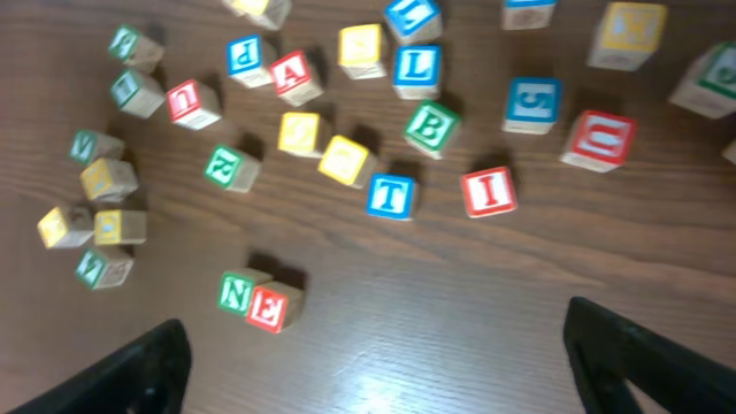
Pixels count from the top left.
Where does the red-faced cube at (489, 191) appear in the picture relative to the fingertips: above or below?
above
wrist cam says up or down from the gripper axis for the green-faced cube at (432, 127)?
up
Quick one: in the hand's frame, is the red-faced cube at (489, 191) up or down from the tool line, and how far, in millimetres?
24 mm down
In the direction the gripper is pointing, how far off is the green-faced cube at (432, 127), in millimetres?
192 mm
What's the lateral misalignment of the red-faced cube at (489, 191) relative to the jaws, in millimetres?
83 mm to the right
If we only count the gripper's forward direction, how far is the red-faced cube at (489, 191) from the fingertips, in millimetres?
160 mm
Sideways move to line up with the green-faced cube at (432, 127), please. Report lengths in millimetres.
47 mm to the right
